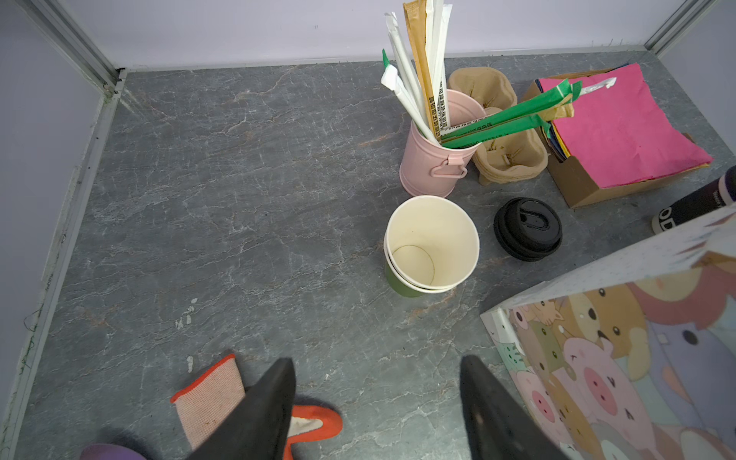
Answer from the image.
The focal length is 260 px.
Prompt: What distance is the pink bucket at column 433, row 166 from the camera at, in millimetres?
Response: ~333 mm.

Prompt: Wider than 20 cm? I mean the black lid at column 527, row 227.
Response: No.

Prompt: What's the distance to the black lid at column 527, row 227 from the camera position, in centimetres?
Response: ~35.8 cm.

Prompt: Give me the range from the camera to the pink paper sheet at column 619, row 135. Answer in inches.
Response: ~16.3 in.

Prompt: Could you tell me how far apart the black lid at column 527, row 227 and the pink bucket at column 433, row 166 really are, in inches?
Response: ~6.2 in.

